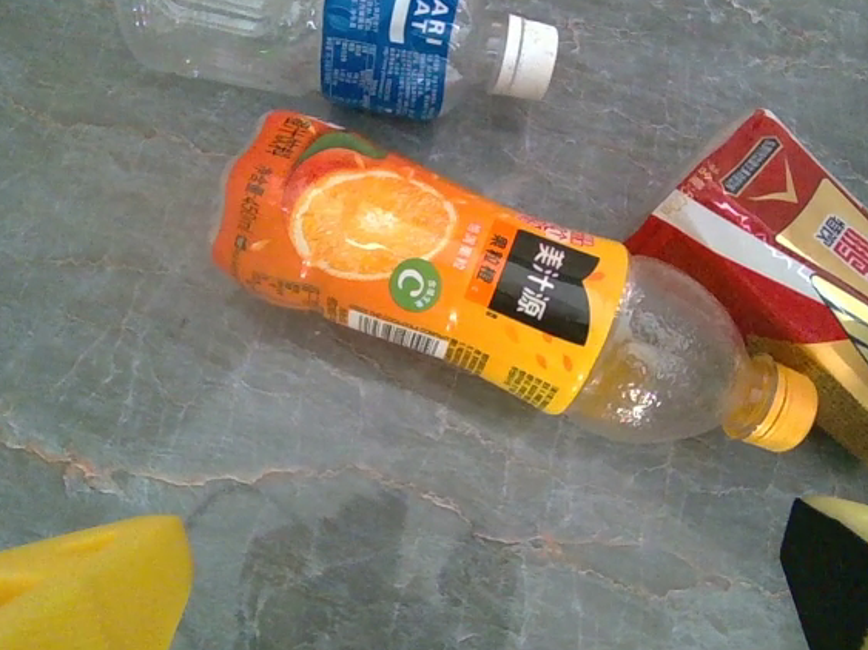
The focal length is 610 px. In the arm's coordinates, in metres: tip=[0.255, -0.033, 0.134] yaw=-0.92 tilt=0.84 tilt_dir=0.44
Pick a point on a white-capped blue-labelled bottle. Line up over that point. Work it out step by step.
White-capped blue-labelled bottle: pixel (380, 25)
Going straight down, the gripper lands at: (406, 536)
Gap right in the picture ~ -0.020 m
Gap up in the picture ~ 0.170 m
Picture right, in the arm's axes = (cos(yaw), sin(yaw)) = (cos(-0.92), sin(-0.92)) = (0.606, -0.796)
Picture up, in the arm's axes = (-sin(yaw), cos(yaw)) = (0.796, 0.606)
Move = gap right * picture right + gap up * picture up = -0.020 * (0.606, -0.796) + 0.170 * (0.796, 0.606) = (0.123, 0.119) m
New position = tip + move = (0.255, -0.033) + (0.123, 0.119) = (0.378, 0.086) m
Distance to move = sqrt(0.123**2 + 0.119**2) = 0.171 m
Already lined up (within 0.02 m)? 0.171 >= 0.02, so no
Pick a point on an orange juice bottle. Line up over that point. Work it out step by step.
Orange juice bottle: pixel (341, 230)
Going straight down, the gripper lands at: (406, 536)
Gap right in the picture ~ -0.027 m
Gap up in the picture ~ 0.085 m
Picture right, in the arm's axes = (cos(yaw), sin(yaw)) = (cos(-0.92), sin(-0.92)) = (0.606, -0.796)
Picture up, in the arm's axes = (-sin(yaw), cos(yaw)) = (0.796, 0.606)
Move = gap right * picture right + gap up * picture up = -0.027 * (0.606, -0.796) + 0.085 * (0.796, 0.606) = (0.051, 0.073) m
New position = tip + move = (0.255, -0.033) + (0.051, 0.073) = (0.306, 0.040) m
Distance to move = sqrt(0.051**2 + 0.073**2) = 0.089 m
Already lined up (within 0.02 m)? 0.089 >= 0.02, so no
